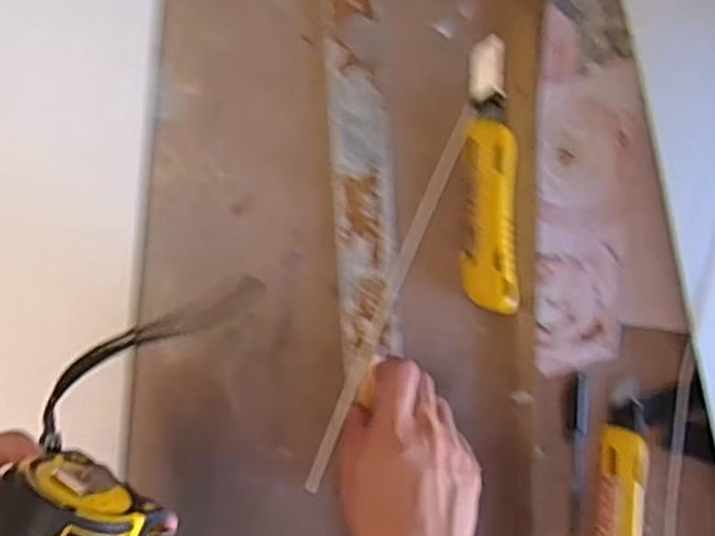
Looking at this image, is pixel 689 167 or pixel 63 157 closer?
pixel 689 167

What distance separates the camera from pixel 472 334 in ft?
1.624

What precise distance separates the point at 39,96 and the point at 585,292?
0.654 m

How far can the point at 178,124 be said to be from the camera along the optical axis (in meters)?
0.493

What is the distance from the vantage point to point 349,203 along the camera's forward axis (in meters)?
0.495

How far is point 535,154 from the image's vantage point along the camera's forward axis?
1.621ft

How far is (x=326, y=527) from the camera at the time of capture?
0.499m

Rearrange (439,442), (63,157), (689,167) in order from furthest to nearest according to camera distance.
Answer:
(63,157) → (689,167) → (439,442)

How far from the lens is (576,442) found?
503 millimetres

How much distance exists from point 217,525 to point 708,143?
1.402 ft

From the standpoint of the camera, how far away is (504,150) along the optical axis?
488 millimetres

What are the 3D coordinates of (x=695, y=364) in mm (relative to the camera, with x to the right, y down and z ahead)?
(236, 68, 490)

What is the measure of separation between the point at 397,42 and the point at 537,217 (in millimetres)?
153

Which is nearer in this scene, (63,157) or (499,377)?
(499,377)

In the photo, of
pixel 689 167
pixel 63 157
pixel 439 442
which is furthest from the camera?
pixel 63 157

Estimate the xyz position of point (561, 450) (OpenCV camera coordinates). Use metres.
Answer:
(0.146, 0.130, 0.504)

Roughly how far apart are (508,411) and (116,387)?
26.9 cm

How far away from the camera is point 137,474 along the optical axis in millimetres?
495

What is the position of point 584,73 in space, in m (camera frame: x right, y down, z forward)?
(0.157, -0.134, 0.499)

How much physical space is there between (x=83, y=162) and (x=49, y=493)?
0.645 meters

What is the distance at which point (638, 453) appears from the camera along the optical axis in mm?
498

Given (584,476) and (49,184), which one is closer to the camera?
(584,476)

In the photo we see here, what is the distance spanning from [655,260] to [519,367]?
11.9 cm
